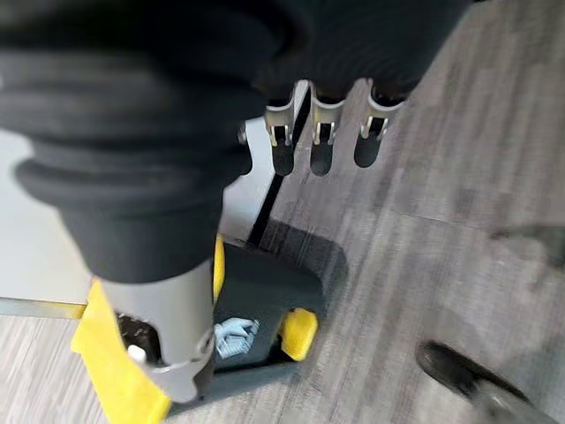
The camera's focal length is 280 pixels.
Depth of the surface at (306, 191) minus depth of the surface at (531, 192)? Report lengths in mm. -> The surface at (306, 191) is 294mm farther back.
Depth of the surface at (294, 224) minus depth of the surface at (274, 304)? Report lengths in mm. -> The surface at (294, 224) is 259mm farther back.
Depth of the surface at (418, 207) minus depth of the surface at (384, 42)? Report lengths in mm. -> The surface at (418, 207) is 586mm farther back.
the camera and the surface at (260, 349) more than 300mm apart? Yes or no? -> Yes
How far is the surface at (260, 349) away from the surface at (294, 224)? Report lengths in mm. -> Close to 370mm.
